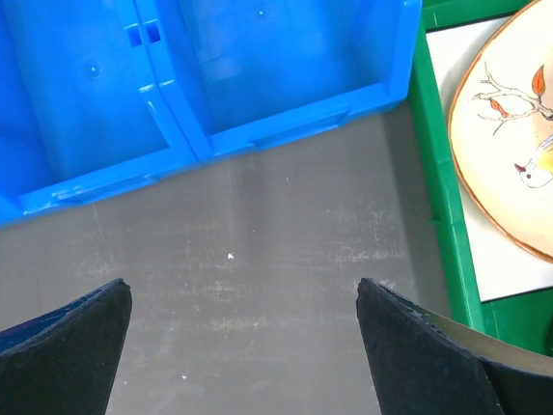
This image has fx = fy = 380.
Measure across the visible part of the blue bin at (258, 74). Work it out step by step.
True size: about 15.7 cm
Edge pixels: (159, 81), (407, 81)
Size in the image = 407 - 159 = 248 px
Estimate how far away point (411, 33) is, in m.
0.215
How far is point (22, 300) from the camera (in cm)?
34.5
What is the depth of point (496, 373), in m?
0.066
